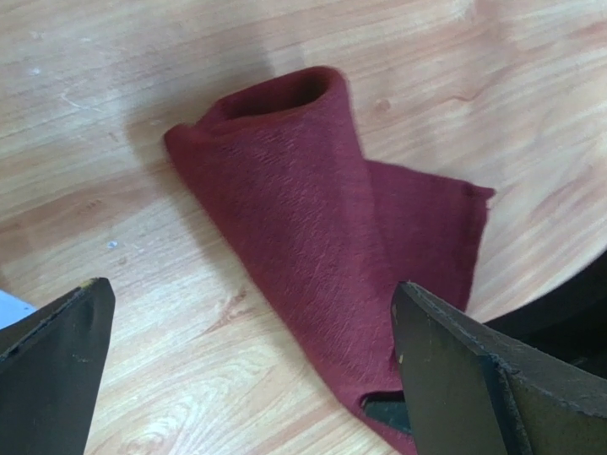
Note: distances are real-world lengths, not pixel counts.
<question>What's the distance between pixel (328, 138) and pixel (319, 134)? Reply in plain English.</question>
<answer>~0.5 centimetres</answer>
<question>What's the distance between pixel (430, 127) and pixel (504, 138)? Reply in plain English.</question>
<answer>~6.2 centimetres</answer>
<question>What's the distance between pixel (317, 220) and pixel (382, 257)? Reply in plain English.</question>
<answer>~5.3 centimetres</answer>
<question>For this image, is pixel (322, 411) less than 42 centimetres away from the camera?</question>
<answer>yes</answer>
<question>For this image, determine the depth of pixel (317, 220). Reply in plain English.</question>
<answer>Around 19.6 centimetres.</answer>
